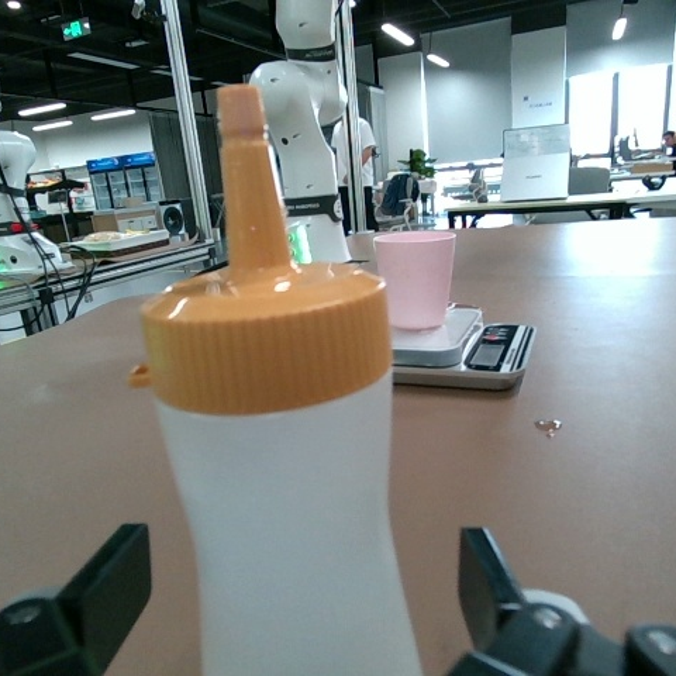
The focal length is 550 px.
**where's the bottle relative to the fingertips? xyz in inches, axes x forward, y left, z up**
-2.7, 0.1, 2.3

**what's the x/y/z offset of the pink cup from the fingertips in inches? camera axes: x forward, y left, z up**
12.4, -2.9, 5.1

